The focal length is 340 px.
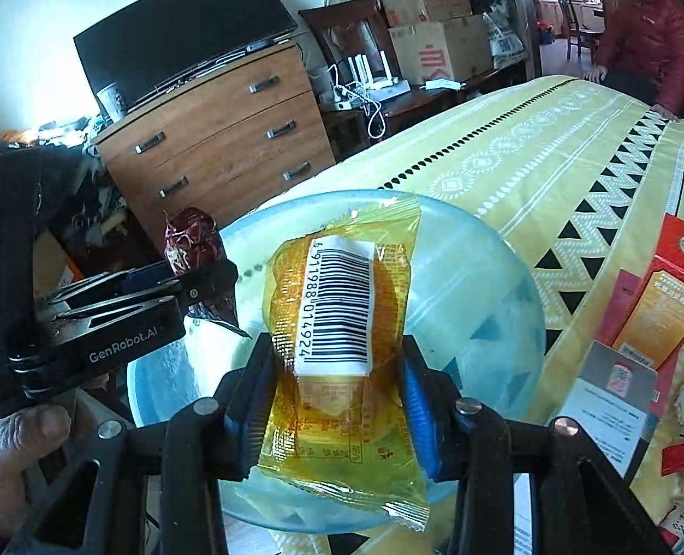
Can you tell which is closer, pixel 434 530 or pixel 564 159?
pixel 434 530

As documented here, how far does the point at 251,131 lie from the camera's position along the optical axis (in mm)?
1077

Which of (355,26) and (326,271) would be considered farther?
(355,26)

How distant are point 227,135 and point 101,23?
80.3 cm

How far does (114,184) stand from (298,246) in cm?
122.6

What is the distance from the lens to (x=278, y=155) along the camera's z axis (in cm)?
117.5

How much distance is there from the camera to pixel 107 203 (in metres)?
0.977

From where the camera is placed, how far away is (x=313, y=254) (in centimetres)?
11.2

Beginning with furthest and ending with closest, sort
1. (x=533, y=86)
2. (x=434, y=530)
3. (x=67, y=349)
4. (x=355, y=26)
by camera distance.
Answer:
(x=355, y=26)
(x=533, y=86)
(x=434, y=530)
(x=67, y=349)

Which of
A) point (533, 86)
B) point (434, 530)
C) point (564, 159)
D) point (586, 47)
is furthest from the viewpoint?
point (586, 47)

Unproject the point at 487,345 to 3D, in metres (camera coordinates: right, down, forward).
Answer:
(0.156, 0.075, 0.333)

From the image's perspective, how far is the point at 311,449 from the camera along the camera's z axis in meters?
0.098

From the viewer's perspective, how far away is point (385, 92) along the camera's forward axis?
132.4 cm

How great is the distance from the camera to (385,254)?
11.9 centimetres

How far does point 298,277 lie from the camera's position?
0.363 ft

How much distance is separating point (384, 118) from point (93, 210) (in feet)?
3.907

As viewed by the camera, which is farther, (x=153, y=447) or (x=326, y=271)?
(x=326, y=271)

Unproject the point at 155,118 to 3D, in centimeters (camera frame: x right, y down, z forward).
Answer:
(-61.2, -51.4, 88.4)

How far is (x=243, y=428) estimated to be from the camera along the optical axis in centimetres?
7.1

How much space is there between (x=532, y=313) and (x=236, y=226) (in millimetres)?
331

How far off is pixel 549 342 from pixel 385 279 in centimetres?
31.2

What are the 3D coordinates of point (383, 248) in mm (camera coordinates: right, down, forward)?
(15, -10, 120)

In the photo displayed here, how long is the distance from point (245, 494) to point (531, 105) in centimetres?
101.5
